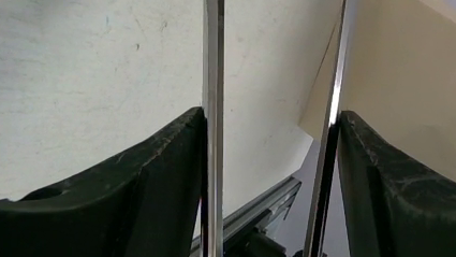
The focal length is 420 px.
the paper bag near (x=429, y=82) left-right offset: 15.7cm right
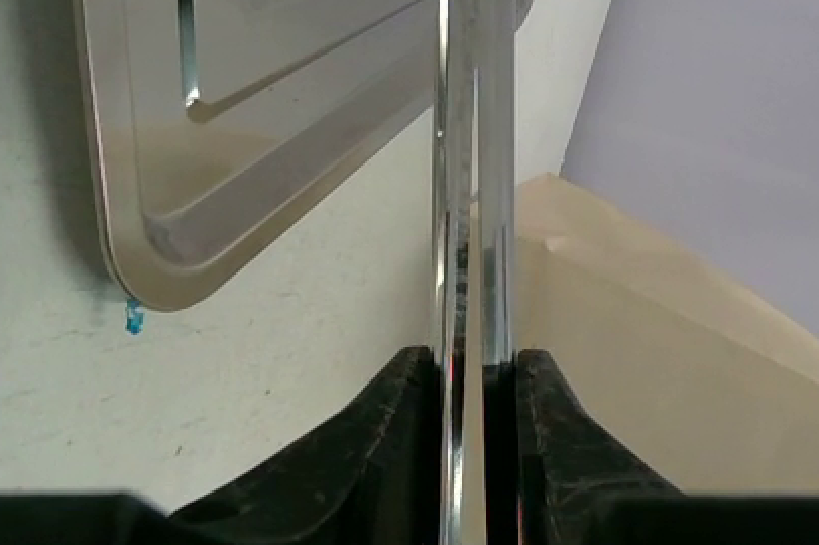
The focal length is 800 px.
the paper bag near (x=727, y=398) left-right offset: 12.3cm right
